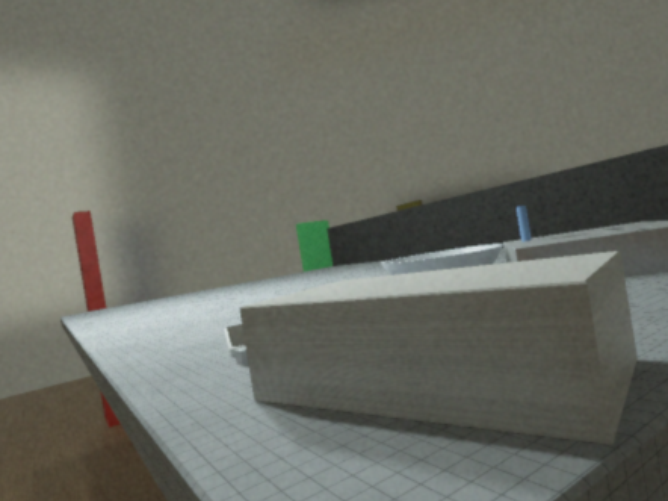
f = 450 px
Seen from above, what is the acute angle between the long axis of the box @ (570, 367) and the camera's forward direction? ~52°
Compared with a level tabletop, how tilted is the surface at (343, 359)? ~90°
